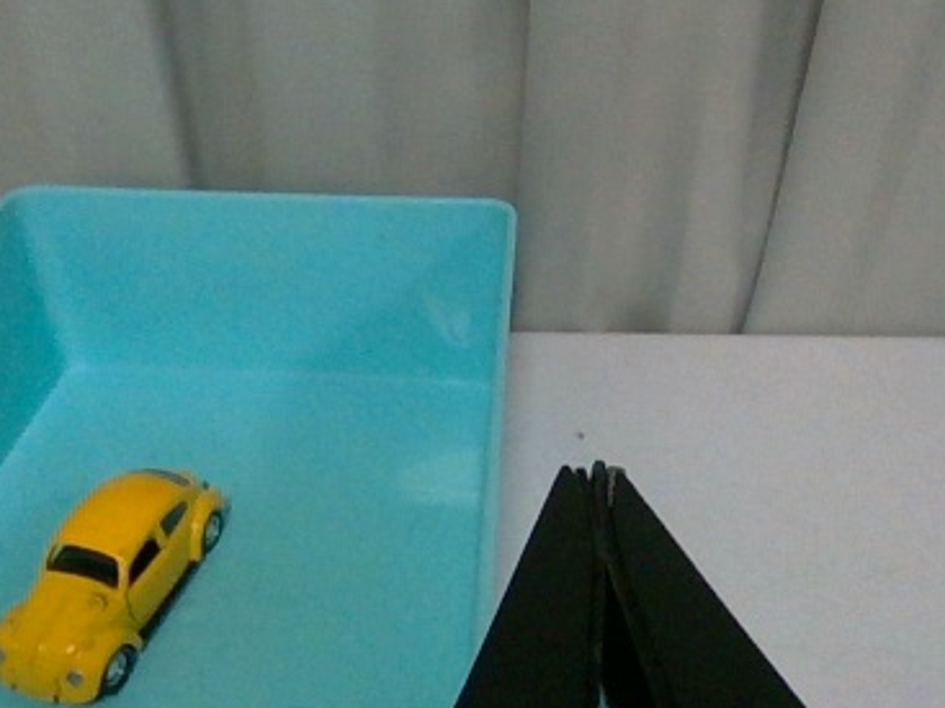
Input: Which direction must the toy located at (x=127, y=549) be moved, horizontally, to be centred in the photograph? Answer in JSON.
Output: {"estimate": "right"}
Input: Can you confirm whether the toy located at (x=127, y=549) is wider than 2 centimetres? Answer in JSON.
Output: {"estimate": true}
